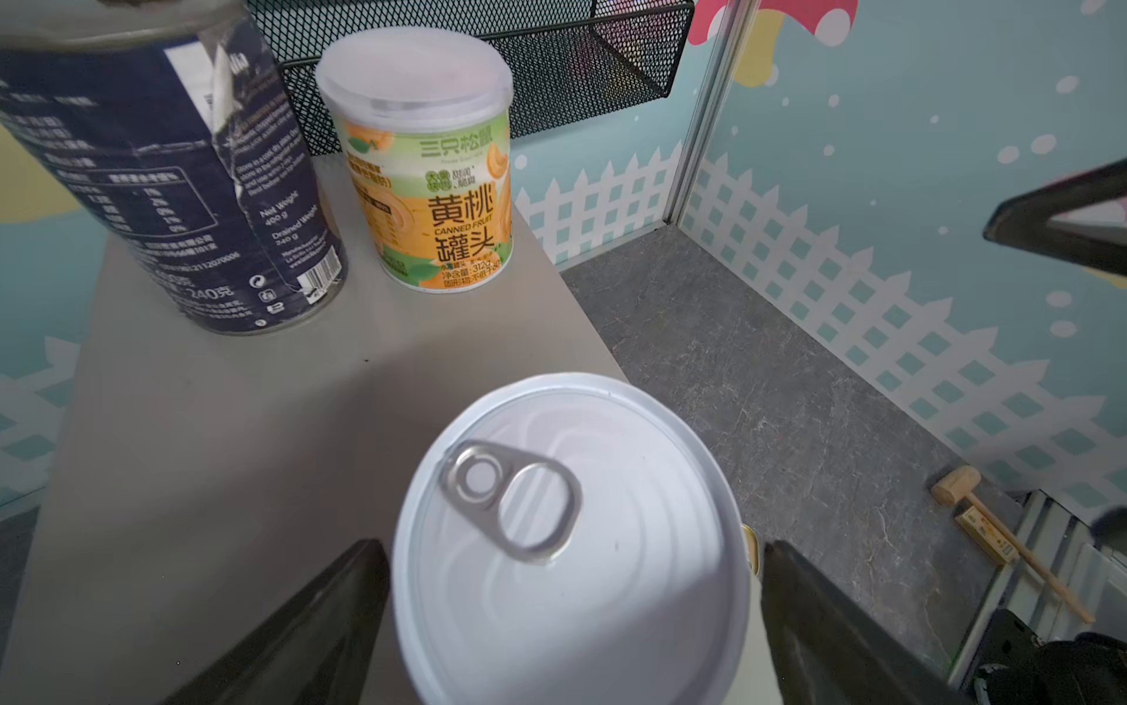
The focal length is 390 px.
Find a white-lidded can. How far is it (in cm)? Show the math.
Pixel: (573, 574)
Opposite edges: (395, 539), (742, 539)
Apparent size = 742 − 395 = 347 px
Actual size ≈ 7.7 cm
Depth = focal length × actual size ÷ apparent size = 390 × 7.7 ÷ 347 = 8.7 cm
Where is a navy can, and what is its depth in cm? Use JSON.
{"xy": [147, 104], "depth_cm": 11.2}
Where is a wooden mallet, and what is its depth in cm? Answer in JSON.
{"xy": [957, 486], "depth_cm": 53.6}
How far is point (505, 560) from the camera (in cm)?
8.3
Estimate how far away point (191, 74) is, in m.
0.115
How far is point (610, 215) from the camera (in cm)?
79.2
